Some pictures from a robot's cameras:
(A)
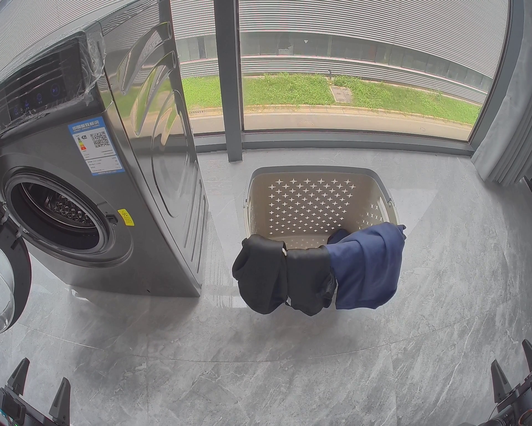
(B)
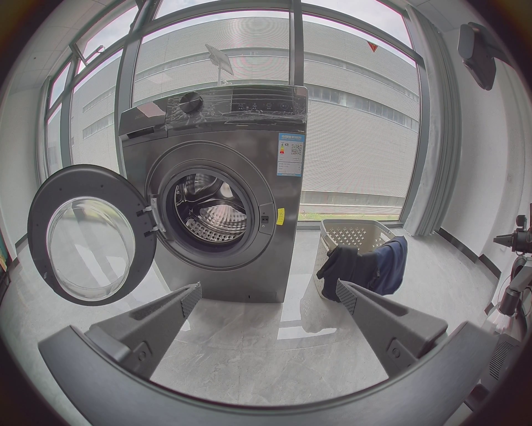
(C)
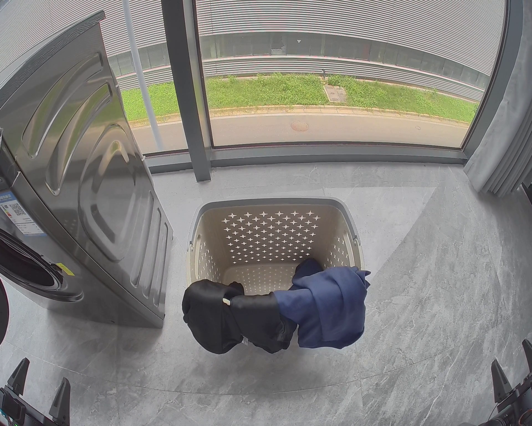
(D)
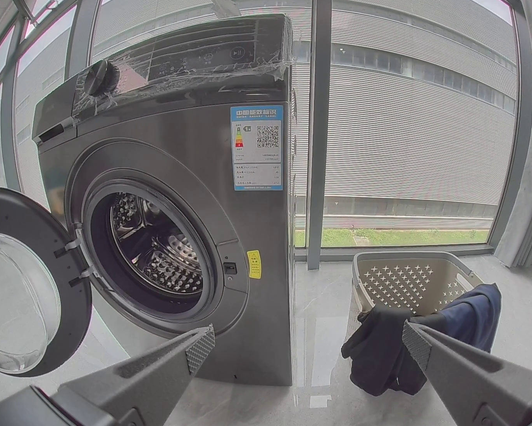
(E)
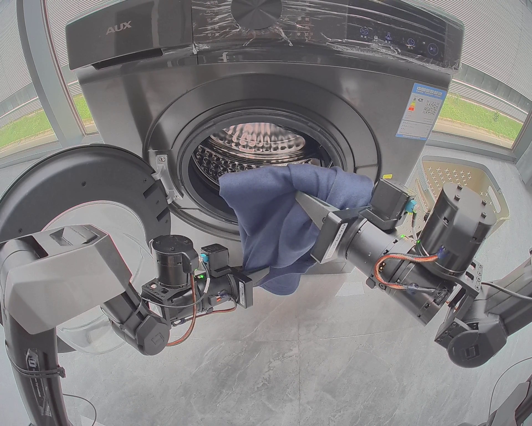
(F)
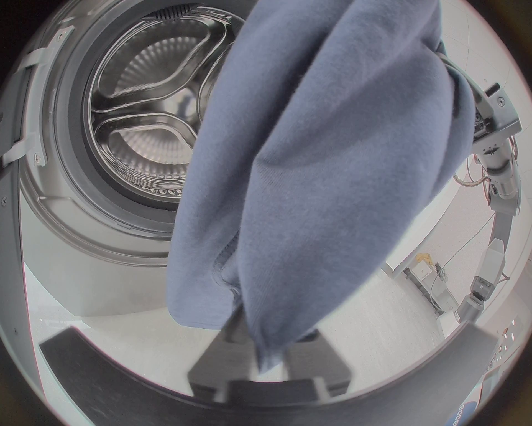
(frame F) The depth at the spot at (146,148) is 29.6cm.
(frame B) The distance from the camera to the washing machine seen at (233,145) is 34.3cm.
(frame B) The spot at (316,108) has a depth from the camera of 94.0cm.
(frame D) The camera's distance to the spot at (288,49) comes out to 21.2cm.
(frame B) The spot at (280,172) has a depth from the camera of 37.2cm.
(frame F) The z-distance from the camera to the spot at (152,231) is 16.3cm.
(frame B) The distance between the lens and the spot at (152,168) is 36.7cm.
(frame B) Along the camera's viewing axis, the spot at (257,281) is 54.8cm out.
